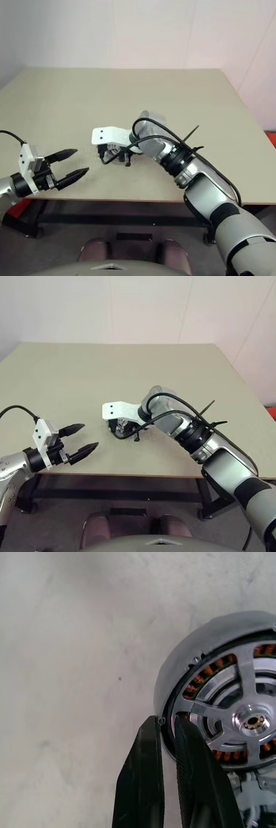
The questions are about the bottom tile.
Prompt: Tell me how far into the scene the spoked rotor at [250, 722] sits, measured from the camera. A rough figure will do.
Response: 4 in

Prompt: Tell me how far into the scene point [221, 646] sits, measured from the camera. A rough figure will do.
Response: 3 in

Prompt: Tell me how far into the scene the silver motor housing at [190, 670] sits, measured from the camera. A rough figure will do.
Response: 3 in

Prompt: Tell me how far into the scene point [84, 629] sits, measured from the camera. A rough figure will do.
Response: 5 in

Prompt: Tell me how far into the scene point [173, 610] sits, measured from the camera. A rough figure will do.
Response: 6 in

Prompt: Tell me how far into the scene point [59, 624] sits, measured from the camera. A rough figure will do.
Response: 5 in

